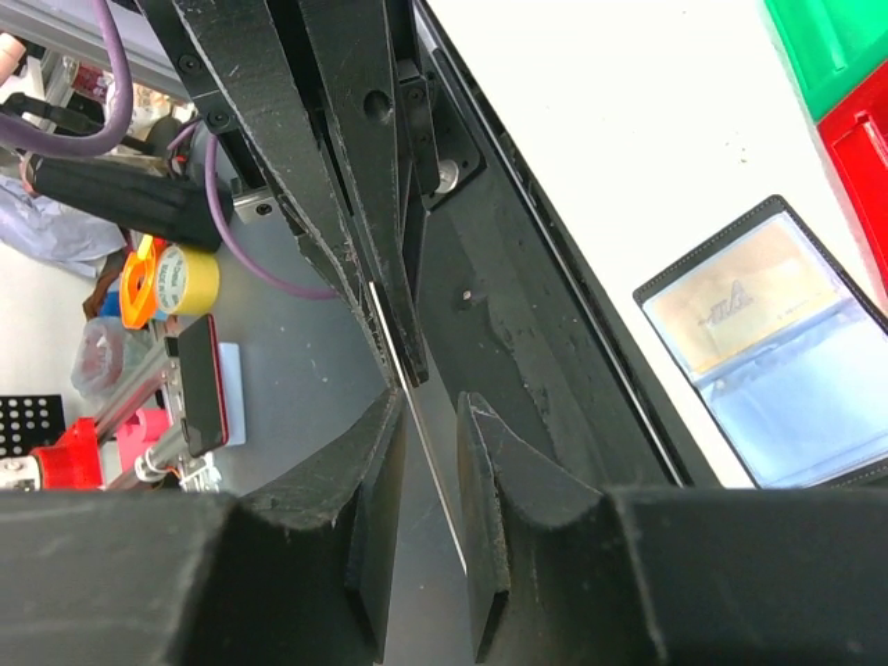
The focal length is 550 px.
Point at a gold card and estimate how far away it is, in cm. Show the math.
Pixel: (766, 283)
Edge pixels: (716, 255), (769, 337)
Apparent size = sqrt((769 - 716)**2 + (337 - 255)**2) = 98 px
True size ~ 5.8 cm
Depth = focal length * true size / apparent size = 550 * 5.8 / 98 = 32.6 cm
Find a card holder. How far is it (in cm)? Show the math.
Pixel: (769, 329)
Edge pixels: (712, 238), (870, 476)
Apparent size = sqrt((870 - 712)**2 + (476 - 238)**2) = 286 px
True size ~ 15.6 cm
Depth = focal length * true size / apparent size = 550 * 15.6 / 286 = 30.0 cm
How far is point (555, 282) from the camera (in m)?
0.41
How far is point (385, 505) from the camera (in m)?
0.09
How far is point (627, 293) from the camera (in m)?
0.38
